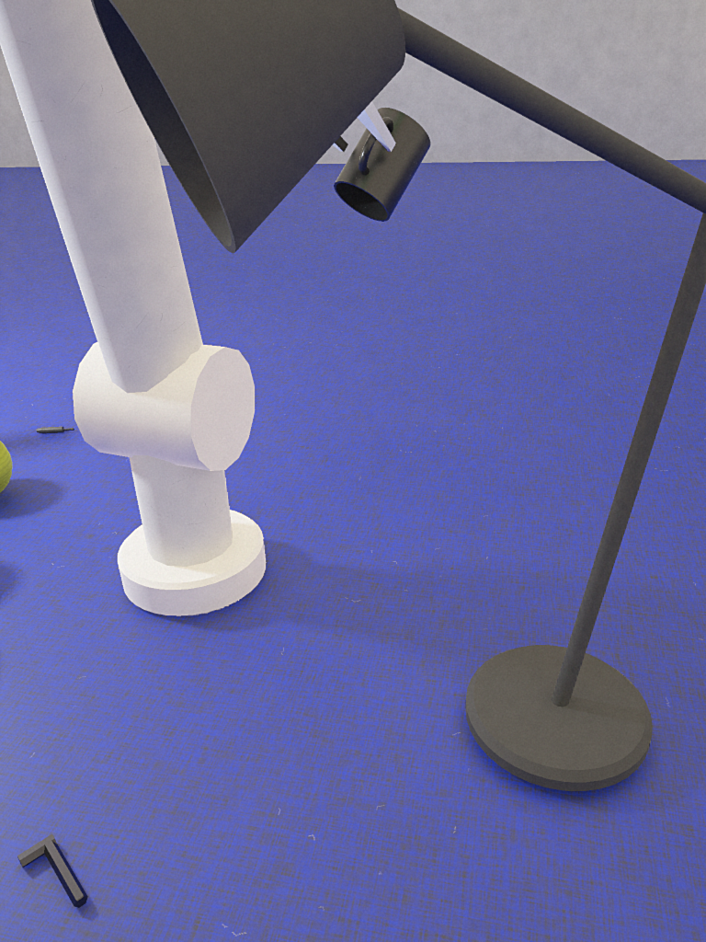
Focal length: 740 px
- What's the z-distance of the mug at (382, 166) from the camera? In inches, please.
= 35.5
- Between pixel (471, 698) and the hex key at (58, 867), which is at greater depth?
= pixel (471, 698)
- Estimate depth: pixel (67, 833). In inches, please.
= 17.7
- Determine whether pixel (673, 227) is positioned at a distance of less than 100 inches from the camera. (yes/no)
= yes
